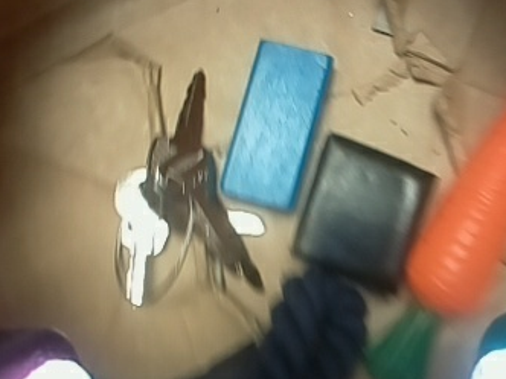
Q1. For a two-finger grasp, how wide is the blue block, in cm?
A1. 2.8 centimetres

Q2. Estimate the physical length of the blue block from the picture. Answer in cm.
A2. 5.9 centimetres

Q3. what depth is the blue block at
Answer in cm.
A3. 18.6 centimetres

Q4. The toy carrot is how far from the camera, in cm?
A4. 16.8 centimetres

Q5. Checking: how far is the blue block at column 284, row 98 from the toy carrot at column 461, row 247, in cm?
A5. 8.1 centimetres

